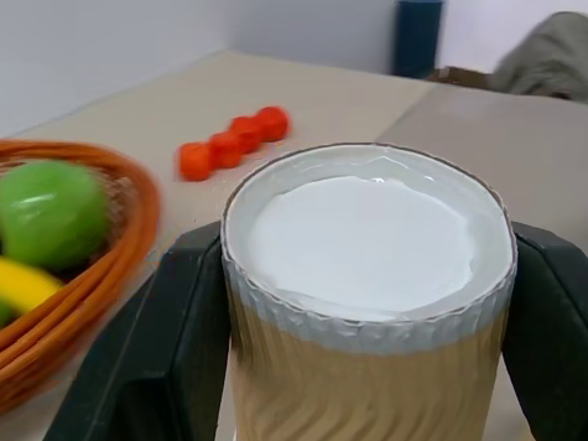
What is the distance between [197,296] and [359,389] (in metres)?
0.028

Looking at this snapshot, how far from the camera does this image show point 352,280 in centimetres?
7.6

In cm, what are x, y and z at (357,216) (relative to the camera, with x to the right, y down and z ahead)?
(1.2, -0.1, 9.2)

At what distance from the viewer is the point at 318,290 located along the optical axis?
7.4 centimetres

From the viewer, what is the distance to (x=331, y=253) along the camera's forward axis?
0.082 meters

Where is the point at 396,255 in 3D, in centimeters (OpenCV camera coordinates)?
(1.7, 0.6, 8.2)

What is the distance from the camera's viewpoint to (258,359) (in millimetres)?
81

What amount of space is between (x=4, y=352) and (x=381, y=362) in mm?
215

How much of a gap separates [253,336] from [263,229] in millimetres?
19

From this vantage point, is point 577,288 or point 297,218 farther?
point 297,218

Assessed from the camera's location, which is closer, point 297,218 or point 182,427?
point 182,427

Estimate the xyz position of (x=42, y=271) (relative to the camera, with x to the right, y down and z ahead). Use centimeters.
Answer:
(-16.5, 3.4, 32.8)

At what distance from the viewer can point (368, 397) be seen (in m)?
0.074

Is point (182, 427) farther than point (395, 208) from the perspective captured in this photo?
No

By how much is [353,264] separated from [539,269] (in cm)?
2.9

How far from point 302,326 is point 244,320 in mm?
14

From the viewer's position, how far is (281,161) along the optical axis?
4.05 inches

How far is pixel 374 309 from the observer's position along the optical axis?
7.0cm

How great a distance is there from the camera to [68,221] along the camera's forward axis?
32.0 centimetres

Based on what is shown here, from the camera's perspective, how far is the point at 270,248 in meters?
0.083

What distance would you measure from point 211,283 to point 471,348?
0.137ft

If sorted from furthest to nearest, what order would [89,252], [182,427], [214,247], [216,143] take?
[216,143] → [89,252] → [214,247] → [182,427]

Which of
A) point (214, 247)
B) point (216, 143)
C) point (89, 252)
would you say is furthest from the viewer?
point (216, 143)
